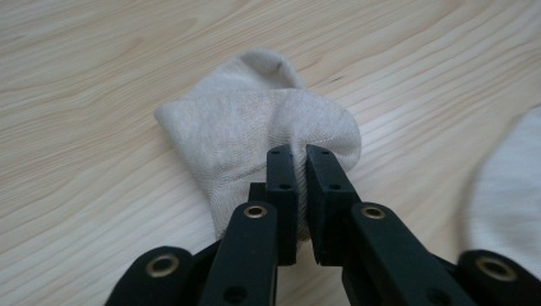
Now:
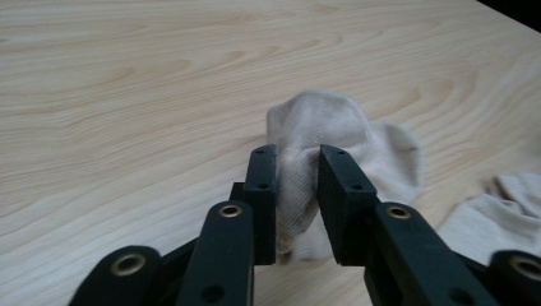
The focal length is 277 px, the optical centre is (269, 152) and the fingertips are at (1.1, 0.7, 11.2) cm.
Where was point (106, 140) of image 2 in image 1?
[127, 111]
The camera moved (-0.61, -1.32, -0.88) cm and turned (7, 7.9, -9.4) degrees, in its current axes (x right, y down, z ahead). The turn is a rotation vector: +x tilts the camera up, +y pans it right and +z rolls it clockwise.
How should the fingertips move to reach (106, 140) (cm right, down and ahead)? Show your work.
Same point in image 1: (127, 111)
Lens distortion: small
With the camera's turn undone = (127, 111) rotated by (-7, -7.9, 9.4) degrees = (85, 116)
Parallax in y = 116 − 140 = -24 px
Pixels from centre = 116 − 152 = -36 px
Depth = (focal length × move down − pixels from centre × move ahead) ÷ parallax = (277 × (-1.32) − (-36) × (-0.88)) ÷ (-24) = (-365.64 − 31.68) ÷ (-24) = -397.32 ÷ (-24) = 16.6 cm
Right of the camera = (x − centre x) × depth ÷ focal length = (106 − 269) × 16.6 ÷ 277 = -9.8 cm
Down from the camera = (y − centre y) × depth ÷ focal length = (140 − 152) × 16.6 ÷ 277 = -0.7 cm
Offset = (right, down, depth) − fingertips = (-9.8, -0.7, 16.6) − (1.1, 0.7, 11.2) = (-10.9, -1.4, 5.4) cm
If I closed now, would that point be between the fingertips? no
